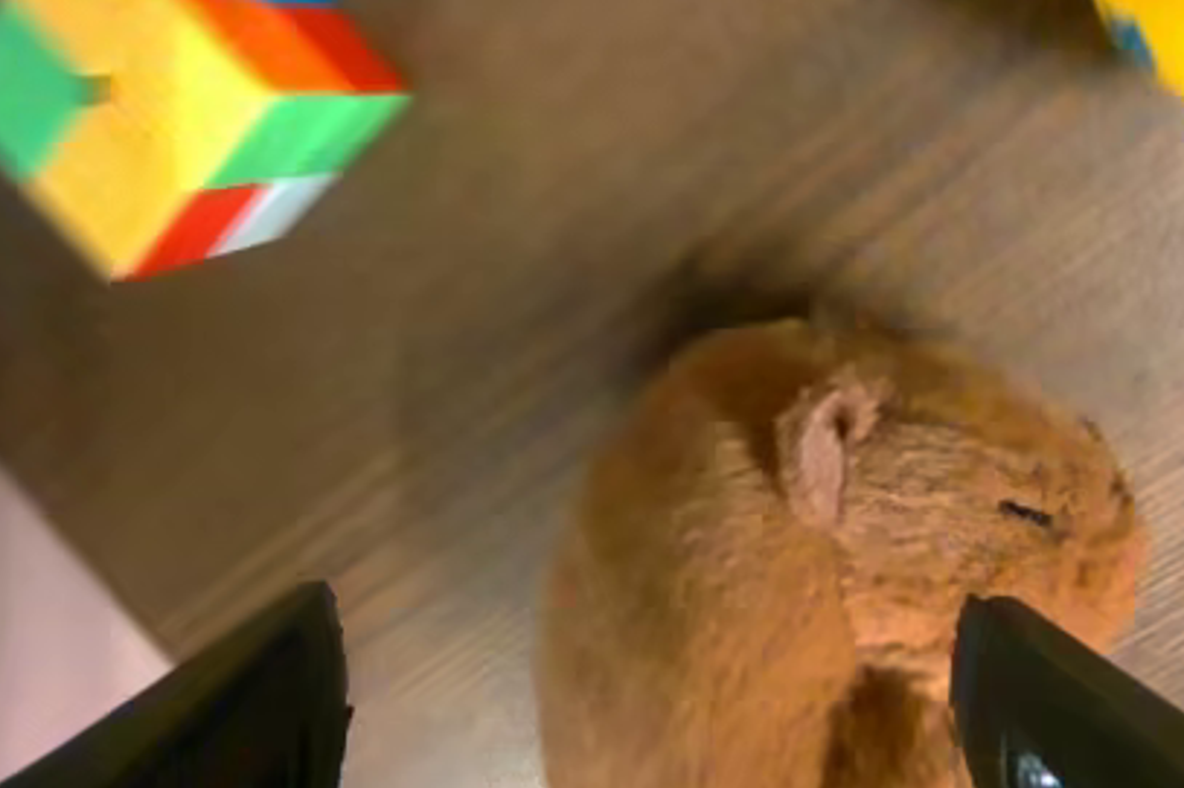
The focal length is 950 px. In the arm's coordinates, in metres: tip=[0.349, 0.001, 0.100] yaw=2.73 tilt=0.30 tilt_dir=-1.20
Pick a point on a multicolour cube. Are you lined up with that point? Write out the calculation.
Multicolour cube: at (161, 79)
Spot straight below the gripper: (729, 455)
Gap right in the picture ≈ -0.102 m
Gap up in the picture ≈ 0.055 m
Picture right, in the arm's axes = (cos(yaw), sin(yaw)) = (cos(2.73), sin(2.73)) = (-0.916, 0.400)
Picture up, in the arm's axes = (-sin(yaw), cos(yaw)) = (-0.400, -0.916)
Move = gap right · picture right + gap up · picture up = -0.102 · (-0.916, 0.400) + 0.055 · (-0.400, -0.916) = (0.071, -0.091) m
Target = tip + move = (0.349, 0.001) + (0.071, -0.091) = (0.420, -0.090) m
Distance to move = √(0.071² + (-0.091)²) = 0.115 m
Lined up (within 0.02 m)? 0.115 ≥ 0.02, so no
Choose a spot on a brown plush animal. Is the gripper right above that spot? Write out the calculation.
Brown plush animal: at (833, 484)
Spot straight below the gripper: (729, 455)
Gap right in the picture ≈ 0.015 m
Gap up in the picture ≈ -0.002 m
Picture right, in the arm's axes = (cos(yaw), sin(yaw)) = (cos(2.73), sin(2.73)) = (-0.916, 0.400)
Picture up, in the arm's axes = (-sin(yaw), cos(yaw)) = (-0.400, -0.916)
Move = gap right · picture right + gap up · picture up = 0.015 · (-0.916, 0.400) + (-0.002) · (-0.400, -0.916) = (-0.013, 0.008) m
Target = tip + move = (0.349, 0.001) + (-0.013, 0.008) = (0.336, 0.009) m
Distance to move = √((-0.013)² + 0.008²) = 0.015 m
Lined up (within 0.02 m)? 0.015 < 0.02, so yes
